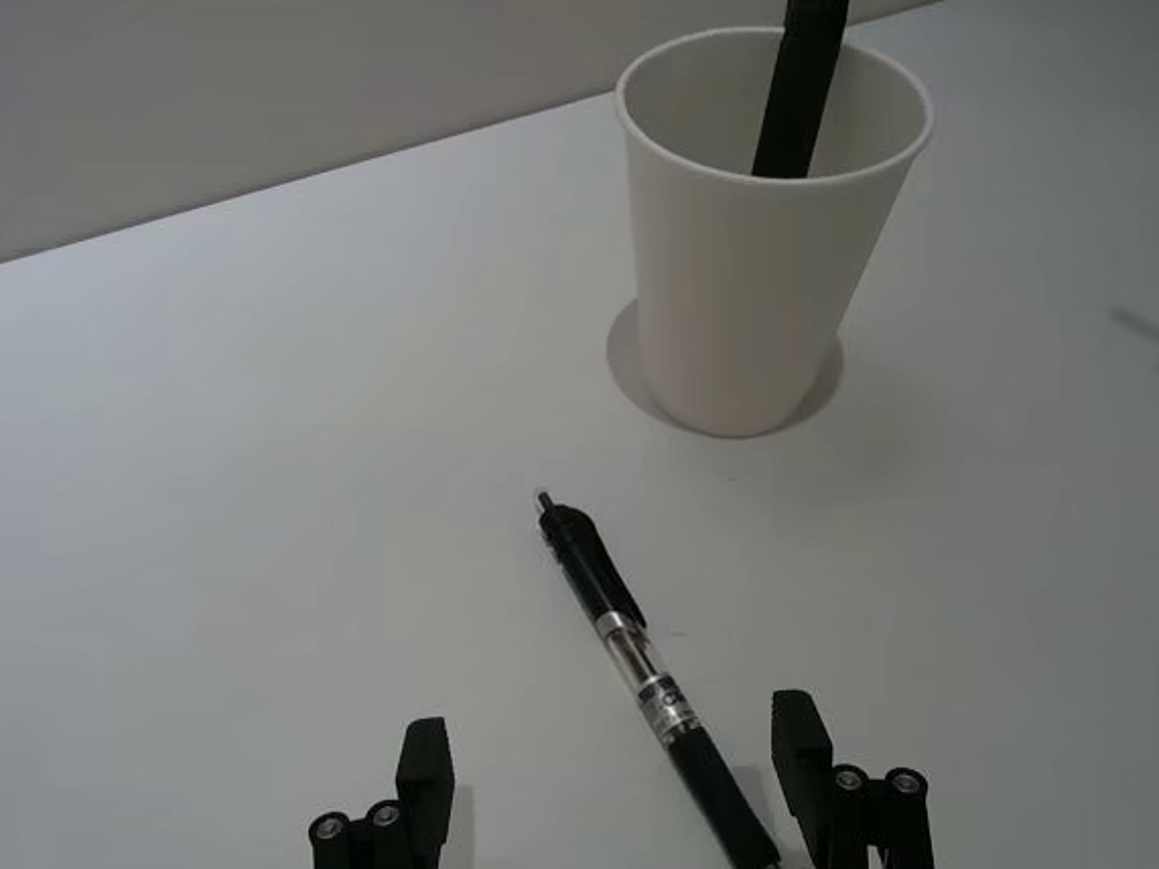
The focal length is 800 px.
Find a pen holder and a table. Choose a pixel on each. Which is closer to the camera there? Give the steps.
Pen holder: pixel (770, 254), depth ≈ 21.1 cm
Table: pixel (234, 498), depth ≈ 27.0 cm
Comparison: 21.1 < 27.0
Closer: pen holder
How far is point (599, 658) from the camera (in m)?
0.238
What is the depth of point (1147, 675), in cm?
23.5
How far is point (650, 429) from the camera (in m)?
0.289
